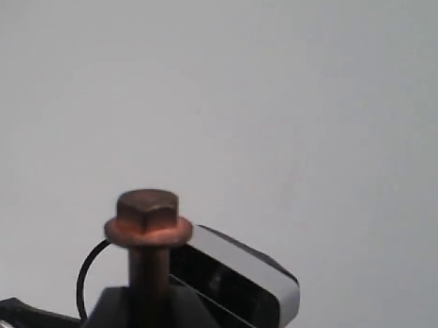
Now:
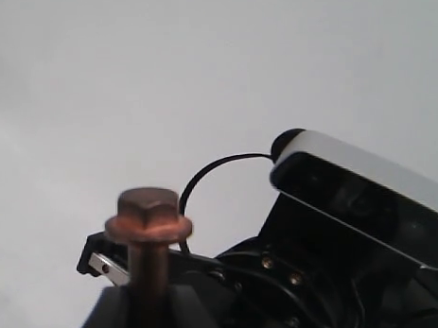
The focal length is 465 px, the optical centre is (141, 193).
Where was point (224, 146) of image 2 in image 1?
hidden
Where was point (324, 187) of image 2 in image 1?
moved
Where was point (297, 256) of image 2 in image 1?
moved
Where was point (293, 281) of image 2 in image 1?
moved
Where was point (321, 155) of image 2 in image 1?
moved
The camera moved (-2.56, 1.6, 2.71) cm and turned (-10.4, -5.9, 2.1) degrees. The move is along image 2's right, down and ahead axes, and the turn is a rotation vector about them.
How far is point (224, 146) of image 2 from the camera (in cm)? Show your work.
In image 1: hidden, so can't triangulate
Depth ≈ 72.6 cm
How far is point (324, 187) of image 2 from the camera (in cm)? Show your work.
In image 1: it moved, so can't triangulate
Depth ≈ 19.2 cm
